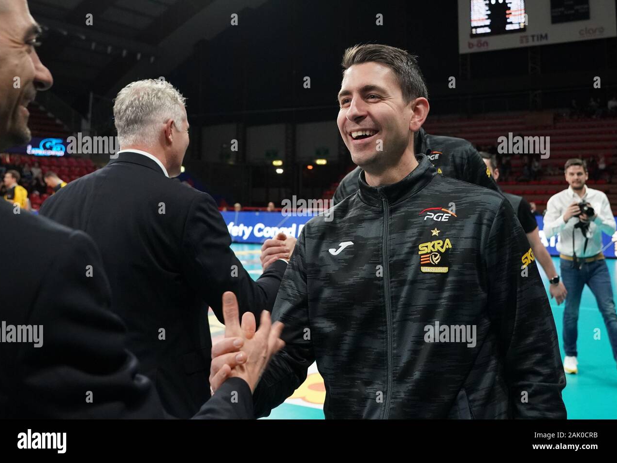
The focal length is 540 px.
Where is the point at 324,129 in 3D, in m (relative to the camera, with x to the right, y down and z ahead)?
(0.72, -4.66, 24.64)

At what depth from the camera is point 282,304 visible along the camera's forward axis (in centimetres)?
187

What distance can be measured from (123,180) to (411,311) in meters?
1.19

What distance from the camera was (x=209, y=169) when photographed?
2584 centimetres

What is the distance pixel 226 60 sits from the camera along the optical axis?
26.4m

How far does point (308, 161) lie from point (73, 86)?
1186 cm

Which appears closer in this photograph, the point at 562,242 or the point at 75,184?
the point at 75,184

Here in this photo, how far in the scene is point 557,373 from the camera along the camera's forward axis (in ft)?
5.45

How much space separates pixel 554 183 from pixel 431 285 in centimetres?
1910

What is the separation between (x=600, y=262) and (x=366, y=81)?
3.99 metres

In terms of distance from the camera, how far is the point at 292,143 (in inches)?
1006

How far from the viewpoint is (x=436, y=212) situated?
1763mm

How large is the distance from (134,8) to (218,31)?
4.77m

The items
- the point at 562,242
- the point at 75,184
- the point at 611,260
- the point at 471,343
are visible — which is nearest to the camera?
the point at 471,343

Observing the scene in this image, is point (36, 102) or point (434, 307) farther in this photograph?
point (36, 102)

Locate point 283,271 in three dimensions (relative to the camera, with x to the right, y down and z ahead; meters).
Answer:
(-0.11, 0.17, 2.37)

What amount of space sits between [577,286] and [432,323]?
12.9 feet

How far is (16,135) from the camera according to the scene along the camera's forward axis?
3.32 ft

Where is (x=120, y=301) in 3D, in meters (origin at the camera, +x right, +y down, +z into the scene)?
(-0.68, 0.25, 1.94)

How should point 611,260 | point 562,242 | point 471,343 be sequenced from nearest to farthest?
point 471,343 < point 562,242 < point 611,260

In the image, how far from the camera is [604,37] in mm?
16078

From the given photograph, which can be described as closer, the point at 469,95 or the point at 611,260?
the point at 611,260

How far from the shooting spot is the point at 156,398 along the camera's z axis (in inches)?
41.3
